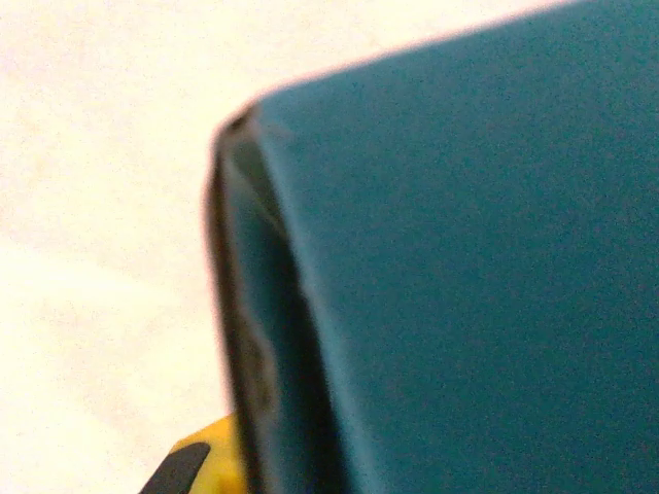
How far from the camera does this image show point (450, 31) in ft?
0.60

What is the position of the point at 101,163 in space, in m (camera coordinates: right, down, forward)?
(-0.097, -0.035, 0.170)

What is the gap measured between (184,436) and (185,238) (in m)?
0.08

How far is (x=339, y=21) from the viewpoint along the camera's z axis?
0.18 m

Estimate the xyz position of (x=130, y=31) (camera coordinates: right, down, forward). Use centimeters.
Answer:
(-9.1, -9.8, 18.2)

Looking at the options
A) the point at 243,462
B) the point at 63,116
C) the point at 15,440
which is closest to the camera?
the point at 243,462

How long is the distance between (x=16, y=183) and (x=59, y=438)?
10.5 centimetres

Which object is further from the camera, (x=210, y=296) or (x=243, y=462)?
(x=210, y=296)

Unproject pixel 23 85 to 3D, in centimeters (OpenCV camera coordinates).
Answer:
(-13.5, -7.1, 17.7)

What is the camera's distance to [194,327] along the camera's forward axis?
15.8cm

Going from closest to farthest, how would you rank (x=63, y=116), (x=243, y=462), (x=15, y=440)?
(x=243, y=462)
(x=15, y=440)
(x=63, y=116)

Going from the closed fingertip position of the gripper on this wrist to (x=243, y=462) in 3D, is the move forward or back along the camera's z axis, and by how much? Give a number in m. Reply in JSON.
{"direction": "back", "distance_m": 0.034}

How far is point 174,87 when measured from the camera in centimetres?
17.7

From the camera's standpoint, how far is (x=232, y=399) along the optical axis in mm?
147

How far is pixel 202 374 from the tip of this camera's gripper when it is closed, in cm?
8.1

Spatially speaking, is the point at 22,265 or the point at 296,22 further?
the point at 296,22

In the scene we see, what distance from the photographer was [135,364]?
155mm

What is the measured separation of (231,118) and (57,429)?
0.14 meters

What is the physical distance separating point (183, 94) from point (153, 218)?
0.187 feet

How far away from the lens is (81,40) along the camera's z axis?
0.595 ft

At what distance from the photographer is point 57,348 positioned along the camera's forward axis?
0.511 ft

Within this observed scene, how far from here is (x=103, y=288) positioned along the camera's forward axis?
0.16 m

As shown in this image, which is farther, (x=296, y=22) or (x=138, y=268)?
(x=296, y=22)

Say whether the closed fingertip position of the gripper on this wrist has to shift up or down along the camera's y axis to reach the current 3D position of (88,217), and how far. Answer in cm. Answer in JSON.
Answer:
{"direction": "up", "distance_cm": 4.7}

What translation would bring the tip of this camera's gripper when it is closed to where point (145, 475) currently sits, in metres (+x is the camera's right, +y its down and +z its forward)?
(-0.070, 0.050, 0.054)

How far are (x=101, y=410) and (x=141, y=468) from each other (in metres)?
0.03
